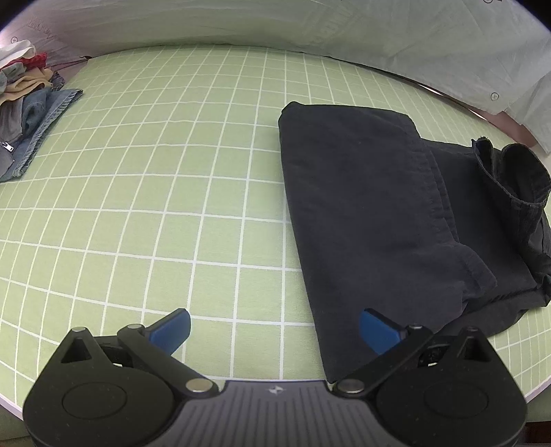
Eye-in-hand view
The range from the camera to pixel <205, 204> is 22.7 cm.
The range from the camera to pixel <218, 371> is 16.5 cm.
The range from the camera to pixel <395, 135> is 26.0 cm.
